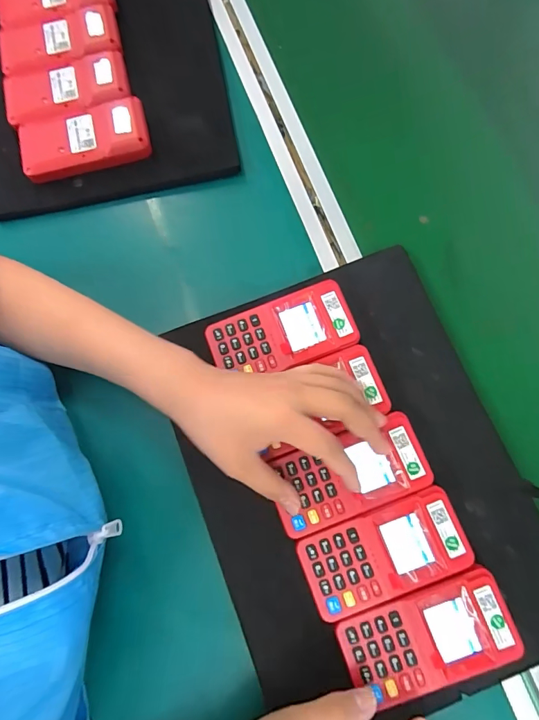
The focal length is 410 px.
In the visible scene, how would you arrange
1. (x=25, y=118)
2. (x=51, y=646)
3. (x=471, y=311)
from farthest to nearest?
(x=471, y=311), (x=25, y=118), (x=51, y=646)

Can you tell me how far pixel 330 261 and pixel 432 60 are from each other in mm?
1384

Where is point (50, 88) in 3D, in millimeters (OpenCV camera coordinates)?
(-220, -273, 416)

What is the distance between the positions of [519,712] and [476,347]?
55.9 cm

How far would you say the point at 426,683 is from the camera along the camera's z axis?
287 millimetres

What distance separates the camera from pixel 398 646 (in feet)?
0.966

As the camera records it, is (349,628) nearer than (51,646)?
No

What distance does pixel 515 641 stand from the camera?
28.8cm

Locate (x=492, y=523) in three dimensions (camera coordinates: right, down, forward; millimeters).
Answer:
(176, 129, 326)

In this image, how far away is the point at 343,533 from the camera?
1.026ft

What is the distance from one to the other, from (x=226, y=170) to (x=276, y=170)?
0.052m

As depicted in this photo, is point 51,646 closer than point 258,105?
Yes

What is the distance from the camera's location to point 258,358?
1.136 feet

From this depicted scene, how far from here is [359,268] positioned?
0.381 meters

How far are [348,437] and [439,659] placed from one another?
6.41 inches

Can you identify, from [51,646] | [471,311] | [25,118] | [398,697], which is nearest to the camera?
[51,646]

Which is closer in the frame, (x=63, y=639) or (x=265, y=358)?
(x=63, y=639)

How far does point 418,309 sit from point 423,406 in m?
0.086

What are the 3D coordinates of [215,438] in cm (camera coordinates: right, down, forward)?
(-3.8, 5.5, 29.2)

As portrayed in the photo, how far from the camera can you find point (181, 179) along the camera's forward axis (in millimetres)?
413

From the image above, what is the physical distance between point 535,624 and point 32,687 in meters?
0.335

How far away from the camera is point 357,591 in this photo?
0.996ft

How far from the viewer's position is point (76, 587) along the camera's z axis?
0.221m
